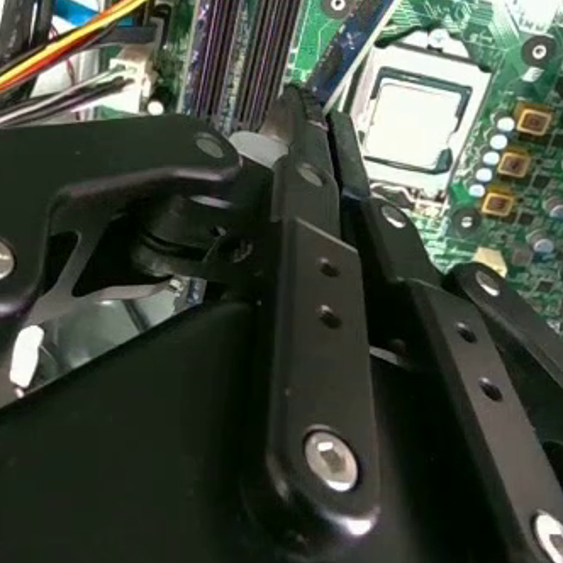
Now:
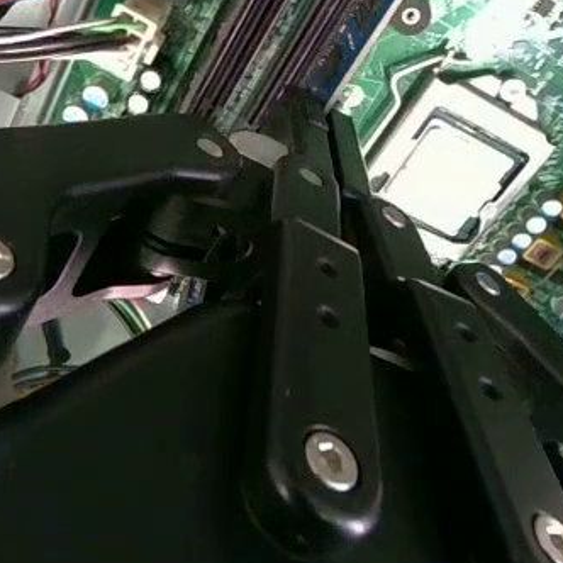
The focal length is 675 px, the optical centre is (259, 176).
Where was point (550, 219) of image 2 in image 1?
[510, 134]
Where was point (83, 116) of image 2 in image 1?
hidden
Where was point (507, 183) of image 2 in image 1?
[462, 114]
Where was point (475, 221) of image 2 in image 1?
[448, 152]
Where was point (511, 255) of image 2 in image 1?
[487, 172]
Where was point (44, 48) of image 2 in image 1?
[66, 104]
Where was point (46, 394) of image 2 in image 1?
on the gripper
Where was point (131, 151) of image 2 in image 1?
on the gripper
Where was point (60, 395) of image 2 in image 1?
on the gripper
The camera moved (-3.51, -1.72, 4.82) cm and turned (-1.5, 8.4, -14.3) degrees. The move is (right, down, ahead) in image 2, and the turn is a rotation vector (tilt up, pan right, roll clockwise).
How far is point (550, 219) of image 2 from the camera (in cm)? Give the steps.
Same point in image 1: (510, 134)
Lens distortion: small
With the camera's turn undone = (510, 134) rotated by (1.5, -8.4, 14.3) degrees = (408, 167)
Disparity in x = 408 - 550 = -142 px
Pixels from centre = 408 - 259 = 149 px
Depth = (focal length * move right - pixels from centre * move ahead) / disparity = (675 * (-3.51) - 149 * 4.82) / (-142) = (-2369.25 - 718.18) / (-142) = -3087.43 / (-142) = 21.7 cm
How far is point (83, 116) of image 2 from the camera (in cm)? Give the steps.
Same point in image 1: hidden, so can't triangulate
Estimated depth ≈ 20.7 cm
